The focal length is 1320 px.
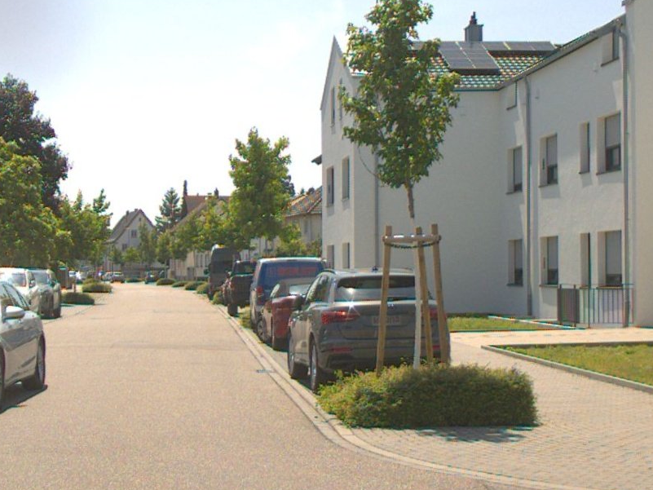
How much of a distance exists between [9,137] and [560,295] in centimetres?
4995

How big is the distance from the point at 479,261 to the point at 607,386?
27289mm

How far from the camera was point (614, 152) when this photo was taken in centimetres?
3536

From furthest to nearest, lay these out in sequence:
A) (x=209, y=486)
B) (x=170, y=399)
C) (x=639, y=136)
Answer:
(x=639, y=136) > (x=170, y=399) > (x=209, y=486)

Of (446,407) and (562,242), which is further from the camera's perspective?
(562,242)

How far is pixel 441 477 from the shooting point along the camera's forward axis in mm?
10186

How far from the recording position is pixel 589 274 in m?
36.6

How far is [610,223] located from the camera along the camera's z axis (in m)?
34.4

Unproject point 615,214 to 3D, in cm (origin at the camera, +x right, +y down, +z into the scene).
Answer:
(729, -73, 3386)

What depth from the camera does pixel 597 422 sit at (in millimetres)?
13714

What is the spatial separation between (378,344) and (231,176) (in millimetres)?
22312

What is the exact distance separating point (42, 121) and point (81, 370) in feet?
193

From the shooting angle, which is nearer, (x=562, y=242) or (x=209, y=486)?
(x=209, y=486)

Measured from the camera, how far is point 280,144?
39.4 meters

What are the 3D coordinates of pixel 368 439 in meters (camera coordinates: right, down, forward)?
(0.40, 1.76, 12.61)

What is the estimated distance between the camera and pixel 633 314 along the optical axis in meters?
32.7

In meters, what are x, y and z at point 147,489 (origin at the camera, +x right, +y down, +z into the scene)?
(-1.28, 1.67, 9.33)

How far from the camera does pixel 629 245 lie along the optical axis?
32.9 m

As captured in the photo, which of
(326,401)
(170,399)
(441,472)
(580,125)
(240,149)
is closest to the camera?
(441,472)

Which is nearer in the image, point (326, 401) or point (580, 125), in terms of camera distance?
point (326, 401)

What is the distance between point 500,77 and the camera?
152 ft

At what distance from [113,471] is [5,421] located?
4184 mm

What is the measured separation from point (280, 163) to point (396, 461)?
94.4ft
